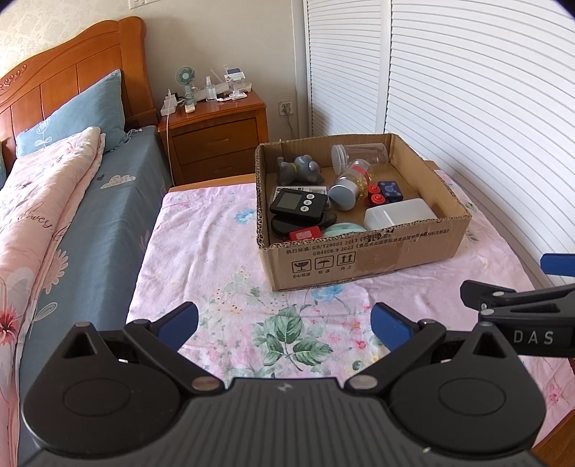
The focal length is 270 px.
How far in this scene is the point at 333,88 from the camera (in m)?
1.094

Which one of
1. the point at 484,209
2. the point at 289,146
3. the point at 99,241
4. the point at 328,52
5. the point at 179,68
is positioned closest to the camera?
the point at 289,146

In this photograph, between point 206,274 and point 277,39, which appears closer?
point 206,274

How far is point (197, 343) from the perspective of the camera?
0.269 m

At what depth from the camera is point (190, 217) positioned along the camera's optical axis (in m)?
0.422

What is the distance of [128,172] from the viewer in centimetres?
76.2

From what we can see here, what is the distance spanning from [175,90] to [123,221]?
0.959 m

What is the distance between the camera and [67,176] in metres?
0.637

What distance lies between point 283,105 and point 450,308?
1.498m

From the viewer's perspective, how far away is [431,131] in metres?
0.583

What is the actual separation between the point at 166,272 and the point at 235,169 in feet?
3.203

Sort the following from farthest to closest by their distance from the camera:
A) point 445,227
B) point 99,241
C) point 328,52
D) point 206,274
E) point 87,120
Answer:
point 328,52 → point 87,120 → point 99,241 → point 206,274 → point 445,227

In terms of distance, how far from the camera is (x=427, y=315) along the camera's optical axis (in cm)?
26.7

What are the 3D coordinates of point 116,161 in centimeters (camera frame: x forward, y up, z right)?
(83.8, 30.2, -63.3)

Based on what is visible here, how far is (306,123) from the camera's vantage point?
1539 mm

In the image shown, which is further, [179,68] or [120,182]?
[179,68]

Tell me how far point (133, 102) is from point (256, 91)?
683 mm

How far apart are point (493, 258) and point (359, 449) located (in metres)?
0.393

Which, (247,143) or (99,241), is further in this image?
(247,143)

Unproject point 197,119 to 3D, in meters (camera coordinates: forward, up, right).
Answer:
(1.000, 0.510, -0.364)

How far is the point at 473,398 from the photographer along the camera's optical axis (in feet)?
0.143

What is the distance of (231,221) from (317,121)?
1227 millimetres

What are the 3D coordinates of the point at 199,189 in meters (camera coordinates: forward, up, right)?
(0.472, 0.095, -0.156)
